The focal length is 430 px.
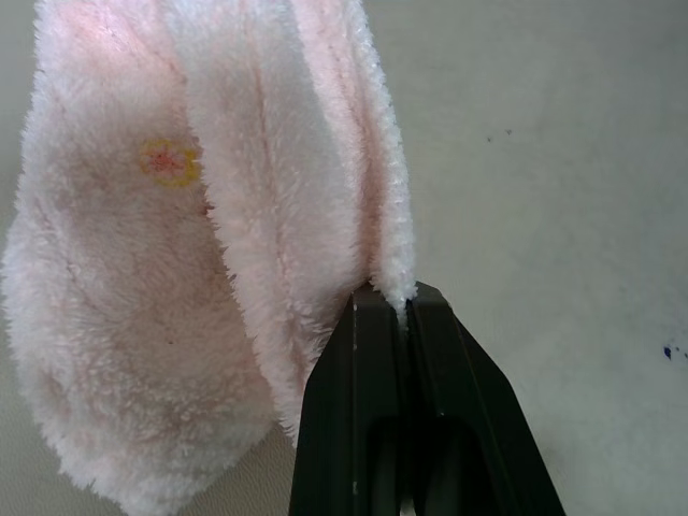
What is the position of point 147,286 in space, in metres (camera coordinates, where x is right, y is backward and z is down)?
(-0.049, -0.106, 0.007)

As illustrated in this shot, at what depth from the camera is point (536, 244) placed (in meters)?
0.11

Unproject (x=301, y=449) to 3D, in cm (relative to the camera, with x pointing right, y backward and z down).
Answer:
(-0.6, -6.0, 2.7)

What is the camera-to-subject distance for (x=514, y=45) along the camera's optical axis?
0.12 m

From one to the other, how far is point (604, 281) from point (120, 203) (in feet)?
0.42

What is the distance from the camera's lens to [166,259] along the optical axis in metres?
0.11

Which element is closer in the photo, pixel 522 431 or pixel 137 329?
pixel 522 431

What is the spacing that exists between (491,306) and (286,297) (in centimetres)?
4.6

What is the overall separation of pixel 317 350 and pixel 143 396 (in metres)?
0.04

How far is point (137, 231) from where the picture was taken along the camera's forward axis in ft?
0.37

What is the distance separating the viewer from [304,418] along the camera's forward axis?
0.06 meters

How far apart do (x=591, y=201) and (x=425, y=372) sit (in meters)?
0.07

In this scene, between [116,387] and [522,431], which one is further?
[116,387]

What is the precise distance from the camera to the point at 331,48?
4.14 inches

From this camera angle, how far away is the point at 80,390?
9.3cm

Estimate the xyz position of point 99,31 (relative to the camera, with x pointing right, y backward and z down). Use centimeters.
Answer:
(-7.5, -12.8, -7.0)

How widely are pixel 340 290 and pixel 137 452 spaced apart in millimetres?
56

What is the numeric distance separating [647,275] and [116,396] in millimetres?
129

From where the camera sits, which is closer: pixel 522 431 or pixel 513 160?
pixel 522 431

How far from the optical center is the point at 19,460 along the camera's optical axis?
89 millimetres

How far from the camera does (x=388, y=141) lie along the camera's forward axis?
0.10 metres
